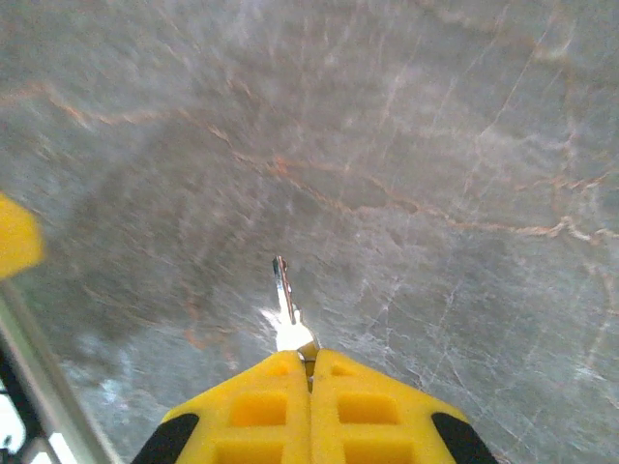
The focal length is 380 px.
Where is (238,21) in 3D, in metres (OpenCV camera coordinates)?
(-0.041, -0.113, 0.204)

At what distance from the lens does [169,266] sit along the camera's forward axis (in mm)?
209

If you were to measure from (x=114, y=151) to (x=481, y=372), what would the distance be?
0.23 metres

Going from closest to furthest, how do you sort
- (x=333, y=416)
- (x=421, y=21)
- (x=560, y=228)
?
(x=333, y=416), (x=560, y=228), (x=421, y=21)

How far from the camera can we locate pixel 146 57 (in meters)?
0.23

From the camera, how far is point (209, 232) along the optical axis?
20.1 centimetres

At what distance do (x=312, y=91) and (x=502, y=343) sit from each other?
0.455ft

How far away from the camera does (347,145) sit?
17.5 centimetres

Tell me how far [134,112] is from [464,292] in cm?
20.9

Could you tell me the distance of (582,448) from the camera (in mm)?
133

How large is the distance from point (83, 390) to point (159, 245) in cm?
10.4

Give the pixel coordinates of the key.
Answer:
(283, 295)

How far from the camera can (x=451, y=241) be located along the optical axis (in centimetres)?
15.5

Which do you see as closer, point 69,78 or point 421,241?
point 421,241

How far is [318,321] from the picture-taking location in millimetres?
174

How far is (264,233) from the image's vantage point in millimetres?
188

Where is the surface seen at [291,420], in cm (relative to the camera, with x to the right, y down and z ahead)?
(-0.4, 3.2, 6.2)

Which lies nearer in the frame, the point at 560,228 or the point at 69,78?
the point at 560,228
